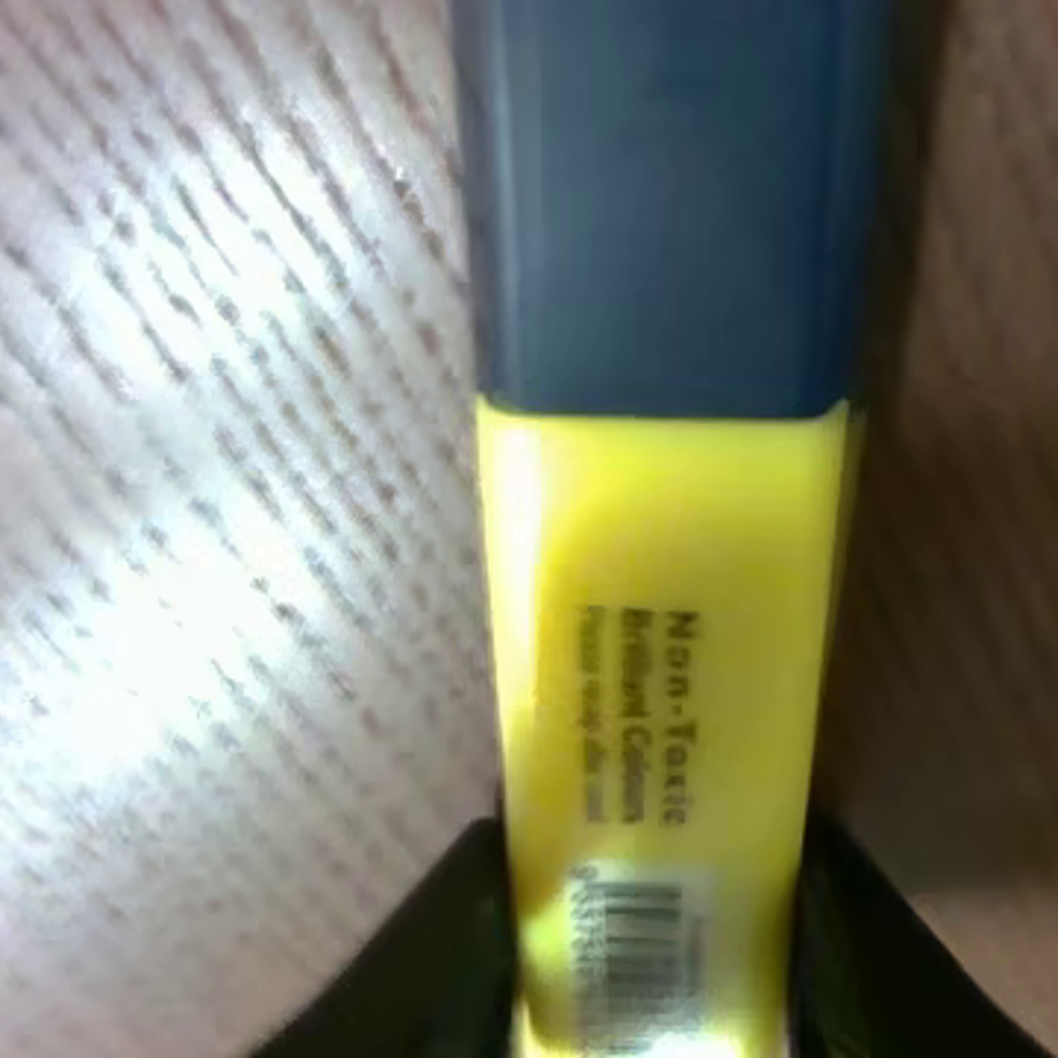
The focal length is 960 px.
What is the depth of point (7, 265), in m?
0.074
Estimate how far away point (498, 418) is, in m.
0.061
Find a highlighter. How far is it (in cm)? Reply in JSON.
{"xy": [671, 119], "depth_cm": 5.3}
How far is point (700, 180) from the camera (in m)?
0.054
